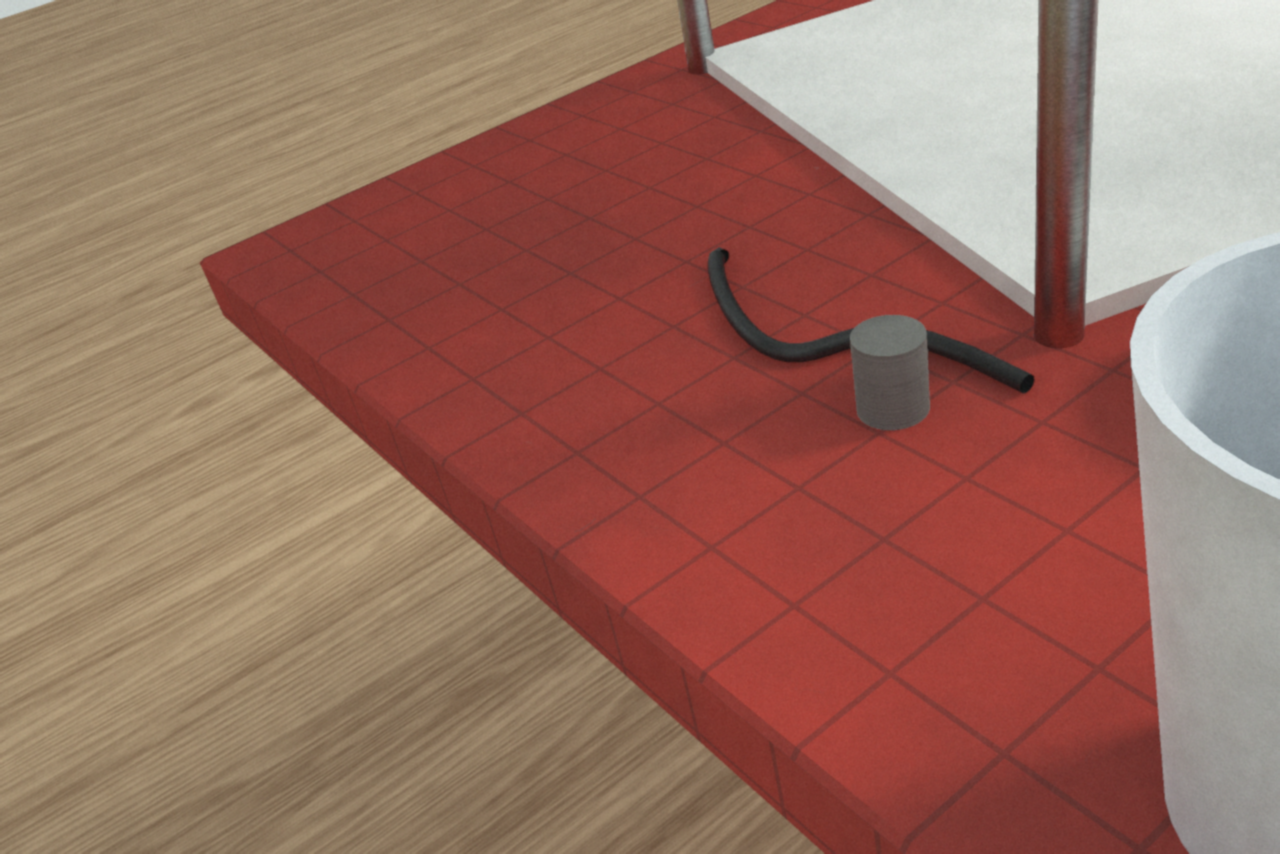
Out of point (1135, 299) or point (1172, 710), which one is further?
point (1135, 299)

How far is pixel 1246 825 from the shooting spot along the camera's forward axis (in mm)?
185

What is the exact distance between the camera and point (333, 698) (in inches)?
45.60

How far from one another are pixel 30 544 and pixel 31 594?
0.345 ft

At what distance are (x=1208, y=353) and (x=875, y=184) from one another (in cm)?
24.7

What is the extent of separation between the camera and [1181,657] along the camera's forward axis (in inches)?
6.99

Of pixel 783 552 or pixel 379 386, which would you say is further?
pixel 379 386

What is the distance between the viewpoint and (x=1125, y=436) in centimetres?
29.9

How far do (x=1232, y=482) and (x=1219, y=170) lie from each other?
0.913 feet

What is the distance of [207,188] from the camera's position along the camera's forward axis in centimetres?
232.7

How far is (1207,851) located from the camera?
0.200m

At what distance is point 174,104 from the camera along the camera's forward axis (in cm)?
280.9

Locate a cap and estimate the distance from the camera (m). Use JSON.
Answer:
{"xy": [890, 371], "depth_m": 0.306}

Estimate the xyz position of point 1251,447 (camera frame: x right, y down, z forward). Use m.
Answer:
(0.102, 0.003, 0.199)

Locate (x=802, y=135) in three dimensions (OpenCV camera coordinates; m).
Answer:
(0.064, -0.116, 0.471)

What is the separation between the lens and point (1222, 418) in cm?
19.4

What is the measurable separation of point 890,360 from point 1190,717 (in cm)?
13.7

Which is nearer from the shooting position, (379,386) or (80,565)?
(379,386)
